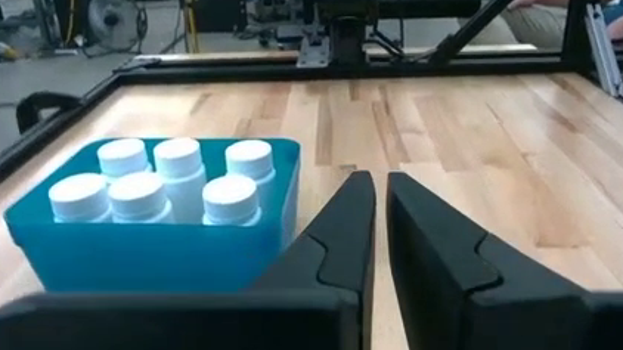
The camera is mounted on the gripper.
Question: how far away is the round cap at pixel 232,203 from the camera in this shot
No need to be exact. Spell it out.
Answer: Three hundred three millimetres

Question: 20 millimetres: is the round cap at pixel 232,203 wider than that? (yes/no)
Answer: Yes

